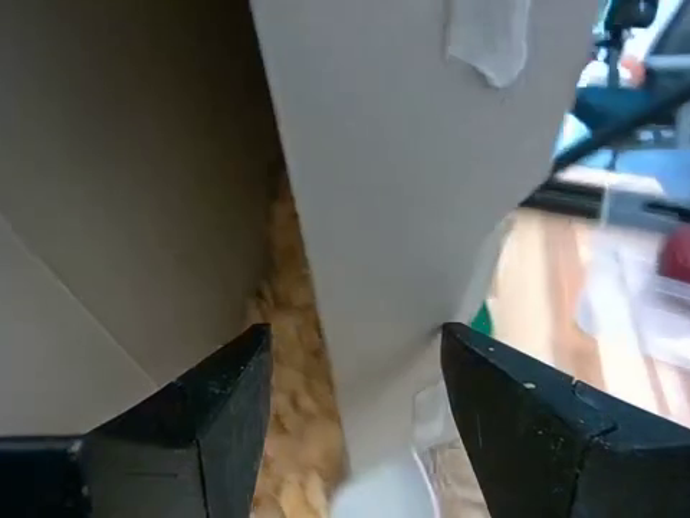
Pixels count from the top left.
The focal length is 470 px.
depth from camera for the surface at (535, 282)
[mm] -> 508
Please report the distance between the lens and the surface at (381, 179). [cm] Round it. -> 8
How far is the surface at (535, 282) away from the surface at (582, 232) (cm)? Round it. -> 15
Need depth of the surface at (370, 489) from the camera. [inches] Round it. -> 9
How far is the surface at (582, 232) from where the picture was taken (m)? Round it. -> 0.60
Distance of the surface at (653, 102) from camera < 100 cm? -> Yes.
